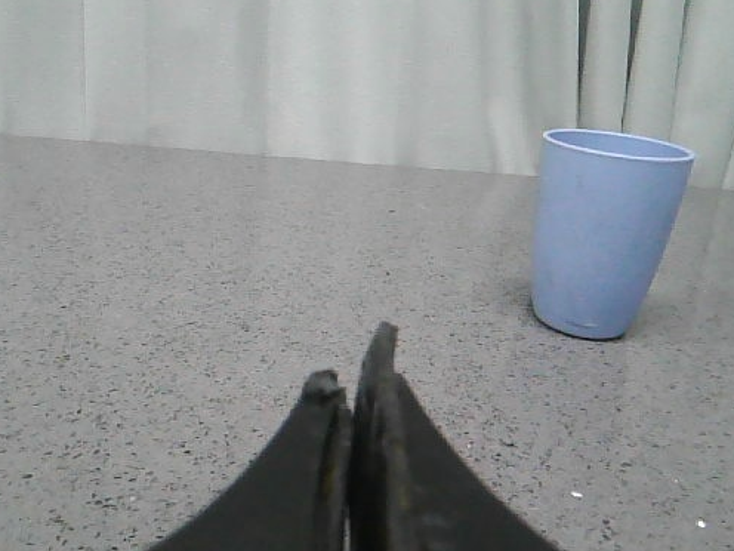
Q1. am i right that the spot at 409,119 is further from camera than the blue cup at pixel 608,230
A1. Yes.

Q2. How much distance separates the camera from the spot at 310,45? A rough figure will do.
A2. 74 centimeters.

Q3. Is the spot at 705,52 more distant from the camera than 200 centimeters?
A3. No.

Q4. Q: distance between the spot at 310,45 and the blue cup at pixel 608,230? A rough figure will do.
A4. 46 centimeters.

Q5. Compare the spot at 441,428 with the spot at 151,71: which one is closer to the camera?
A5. The spot at 441,428.

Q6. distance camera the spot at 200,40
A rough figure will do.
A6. 73 centimeters.

